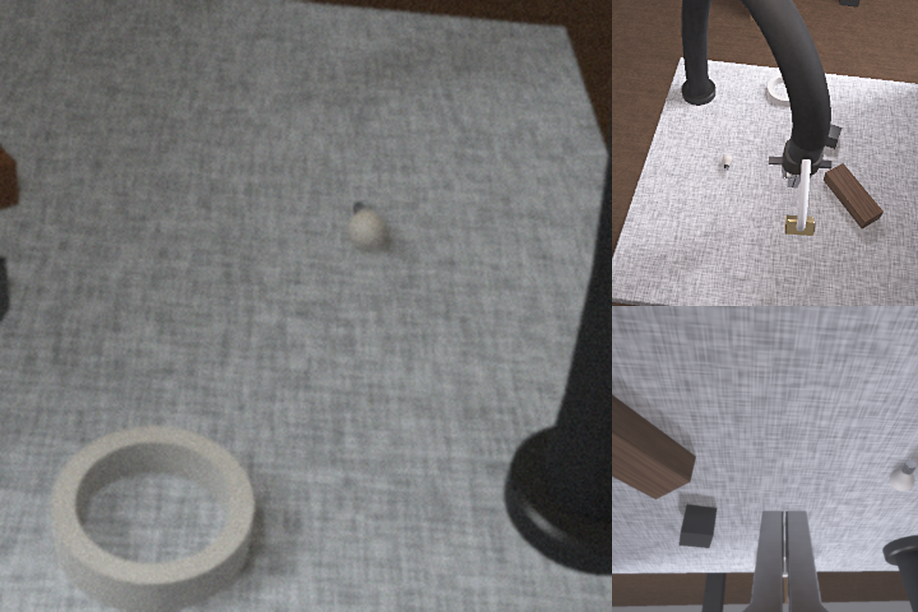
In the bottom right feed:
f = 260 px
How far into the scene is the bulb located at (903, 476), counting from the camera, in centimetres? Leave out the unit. 28.3
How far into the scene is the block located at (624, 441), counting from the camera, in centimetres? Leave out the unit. 20.8
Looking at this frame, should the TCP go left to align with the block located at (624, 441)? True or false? True
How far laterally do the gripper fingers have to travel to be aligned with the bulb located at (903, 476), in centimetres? 13.3 to the right
